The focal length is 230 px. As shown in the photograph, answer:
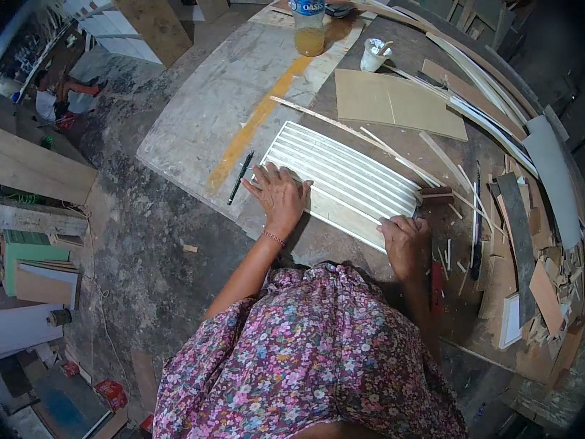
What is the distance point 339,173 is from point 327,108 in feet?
0.563

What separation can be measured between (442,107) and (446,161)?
164 mm

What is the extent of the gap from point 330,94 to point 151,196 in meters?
1.524

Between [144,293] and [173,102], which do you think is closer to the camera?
[173,102]

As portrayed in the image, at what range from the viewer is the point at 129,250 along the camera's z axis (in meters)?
1.447

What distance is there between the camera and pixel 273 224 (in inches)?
15.25

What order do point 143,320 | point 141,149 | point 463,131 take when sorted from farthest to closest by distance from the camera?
point 143,320 → point 141,149 → point 463,131

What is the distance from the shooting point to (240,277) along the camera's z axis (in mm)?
361

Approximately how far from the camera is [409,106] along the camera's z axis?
462mm

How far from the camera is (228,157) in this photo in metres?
0.537

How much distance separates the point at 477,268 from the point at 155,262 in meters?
1.779

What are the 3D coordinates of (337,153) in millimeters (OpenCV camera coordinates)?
(97, -142, 462)

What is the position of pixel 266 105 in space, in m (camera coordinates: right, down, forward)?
(-0.068, -0.309, 0.554)

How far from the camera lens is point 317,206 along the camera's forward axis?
45.2cm

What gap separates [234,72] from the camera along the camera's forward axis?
1.879 feet

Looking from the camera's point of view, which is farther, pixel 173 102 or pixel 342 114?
pixel 173 102

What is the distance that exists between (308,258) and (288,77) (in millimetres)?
508

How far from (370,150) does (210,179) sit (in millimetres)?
386

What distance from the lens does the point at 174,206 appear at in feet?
4.725

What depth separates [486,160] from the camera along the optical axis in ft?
1.484

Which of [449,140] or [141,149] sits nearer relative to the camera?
[449,140]

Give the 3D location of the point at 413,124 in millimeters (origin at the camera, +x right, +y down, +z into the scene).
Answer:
(301, -237, 464)

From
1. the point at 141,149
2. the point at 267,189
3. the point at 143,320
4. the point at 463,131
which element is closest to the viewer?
the point at 267,189
